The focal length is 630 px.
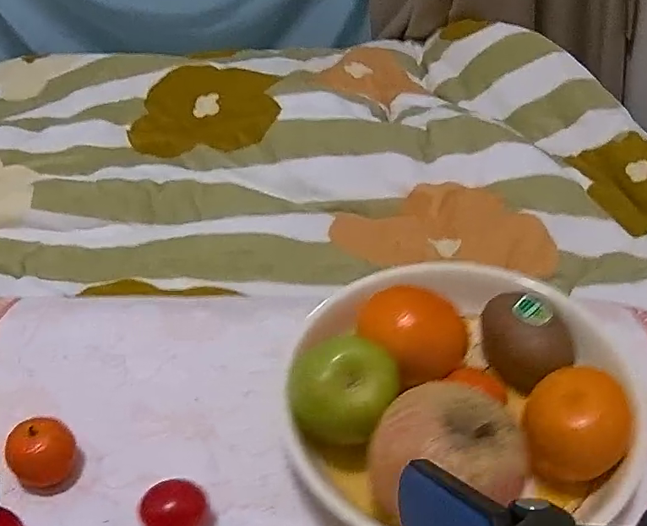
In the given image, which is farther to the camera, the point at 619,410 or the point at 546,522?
the point at 619,410

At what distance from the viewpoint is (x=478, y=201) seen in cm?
82.1

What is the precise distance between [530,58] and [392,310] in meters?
0.912

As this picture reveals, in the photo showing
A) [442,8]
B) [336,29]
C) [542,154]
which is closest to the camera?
[542,154]

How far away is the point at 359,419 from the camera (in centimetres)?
28.6

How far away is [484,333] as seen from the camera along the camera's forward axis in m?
0.355

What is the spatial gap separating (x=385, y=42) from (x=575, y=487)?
1.174 meters

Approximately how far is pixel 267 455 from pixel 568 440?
0.156 metres

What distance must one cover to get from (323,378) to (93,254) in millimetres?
573

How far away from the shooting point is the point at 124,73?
110.8cm

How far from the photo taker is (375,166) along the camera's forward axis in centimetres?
86.8

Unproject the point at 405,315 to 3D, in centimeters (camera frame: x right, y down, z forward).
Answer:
(4.3, 2.7, 32.9)

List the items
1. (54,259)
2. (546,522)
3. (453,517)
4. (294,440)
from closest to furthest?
(546,522)
(453,517)
(294,440)
(54,259)

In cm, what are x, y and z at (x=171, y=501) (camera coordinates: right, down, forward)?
(-6.8, 11.0, 27.0)

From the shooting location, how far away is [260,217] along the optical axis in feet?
2.603

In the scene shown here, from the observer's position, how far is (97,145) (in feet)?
3.193

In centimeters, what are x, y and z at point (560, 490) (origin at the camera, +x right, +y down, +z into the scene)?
(12.6, 11.1, 29.2)

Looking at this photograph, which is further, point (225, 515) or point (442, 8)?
point (442, 8)

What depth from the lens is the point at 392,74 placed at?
3.861 feet

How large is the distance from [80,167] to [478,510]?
0.933 m

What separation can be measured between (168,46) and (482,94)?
80.9 centimetres

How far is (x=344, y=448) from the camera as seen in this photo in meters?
0.313

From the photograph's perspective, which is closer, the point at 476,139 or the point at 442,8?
the point at 476,139
